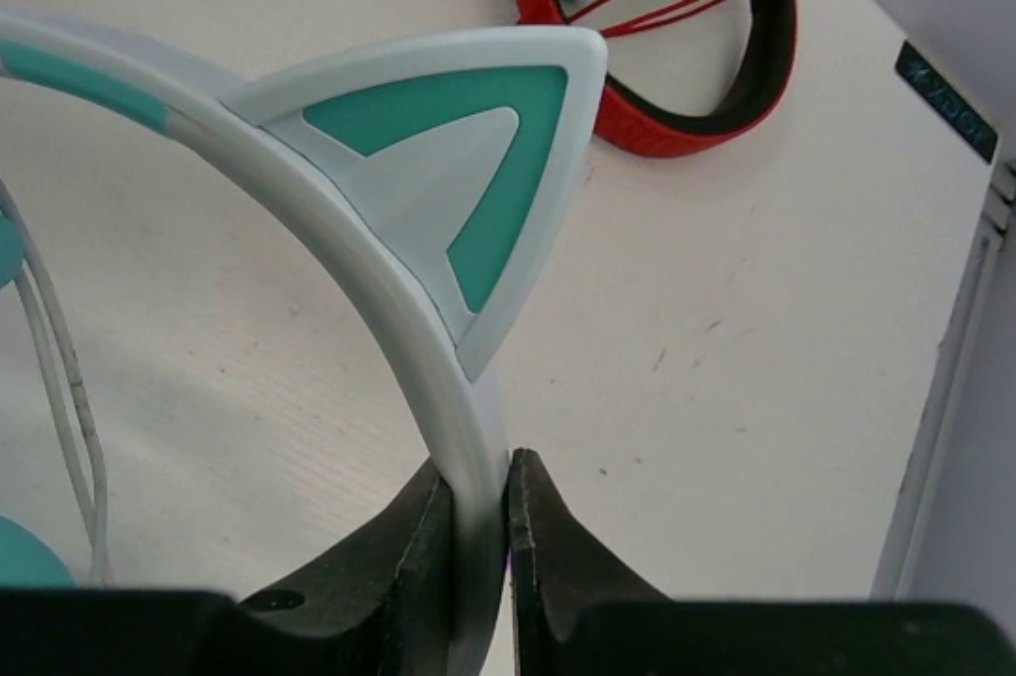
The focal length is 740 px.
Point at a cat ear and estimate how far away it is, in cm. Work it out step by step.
Pixel: (451, 136)
Edge pixels: (365, 222), (579, 30)
Size in the image = sqrt((579 - 365)**2 + (222 - 30)**2) = 288 px
True size ~ 4.0 cm
Depth = focal length * true size / size in the image = 740 * 4.0 / 288 = 10.3 cm
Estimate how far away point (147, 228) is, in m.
0.298
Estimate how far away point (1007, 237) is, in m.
0.571
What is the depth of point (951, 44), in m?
0.517
